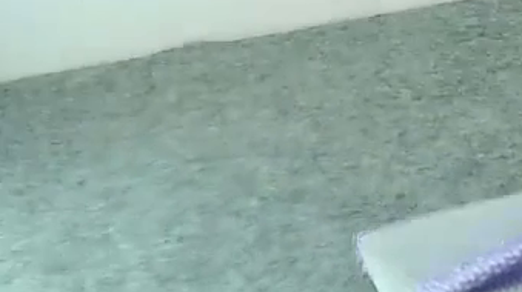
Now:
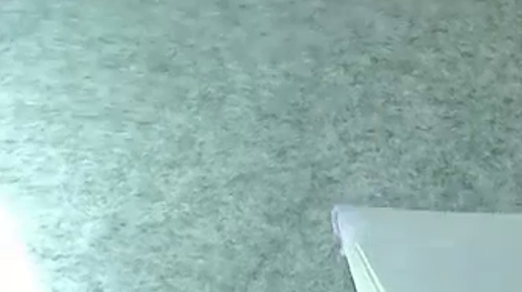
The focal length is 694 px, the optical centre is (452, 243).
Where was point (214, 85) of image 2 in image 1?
[110, 269]
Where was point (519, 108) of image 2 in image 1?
[412, 200]
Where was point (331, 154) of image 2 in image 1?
out of view
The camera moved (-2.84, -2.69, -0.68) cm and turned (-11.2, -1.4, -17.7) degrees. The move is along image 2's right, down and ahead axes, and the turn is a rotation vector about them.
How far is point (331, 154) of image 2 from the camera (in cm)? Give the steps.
Same point in image 1: out of view, so can't triangulate
Depth by eye ≈ 34.2 cm
